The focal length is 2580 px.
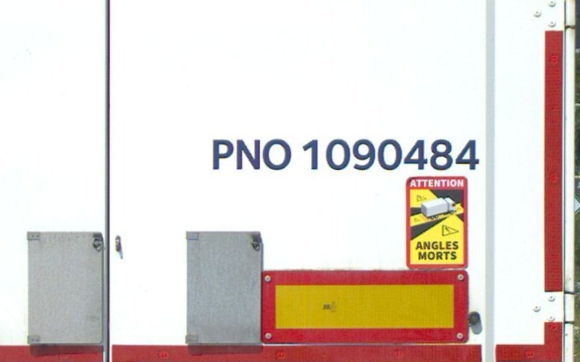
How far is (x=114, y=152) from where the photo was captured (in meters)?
7.19

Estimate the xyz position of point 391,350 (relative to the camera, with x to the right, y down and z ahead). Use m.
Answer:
(0.27, 0.45, 6.97)

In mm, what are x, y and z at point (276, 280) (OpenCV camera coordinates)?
(-39, 283, 7371)

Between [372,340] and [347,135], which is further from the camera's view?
[347,135]

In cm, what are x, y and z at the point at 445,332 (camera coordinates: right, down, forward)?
(42, 41, 699)

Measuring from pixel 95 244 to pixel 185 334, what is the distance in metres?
0.37

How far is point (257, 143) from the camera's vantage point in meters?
7.21

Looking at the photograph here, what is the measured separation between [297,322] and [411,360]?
0.34 m

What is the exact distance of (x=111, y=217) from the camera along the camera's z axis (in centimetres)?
734

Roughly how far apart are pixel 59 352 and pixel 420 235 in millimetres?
1085

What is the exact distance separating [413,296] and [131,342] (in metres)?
0.84

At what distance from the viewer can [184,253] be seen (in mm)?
7361

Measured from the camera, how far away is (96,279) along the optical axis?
718 centimetres

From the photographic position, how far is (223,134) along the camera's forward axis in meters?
7.19

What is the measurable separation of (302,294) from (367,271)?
1.07 feet

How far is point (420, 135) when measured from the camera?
742 cm

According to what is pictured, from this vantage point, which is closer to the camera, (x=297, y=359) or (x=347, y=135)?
(x=297, y=359)

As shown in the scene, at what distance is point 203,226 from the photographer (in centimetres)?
734

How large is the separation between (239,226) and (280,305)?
38cm

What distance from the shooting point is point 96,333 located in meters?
7.17
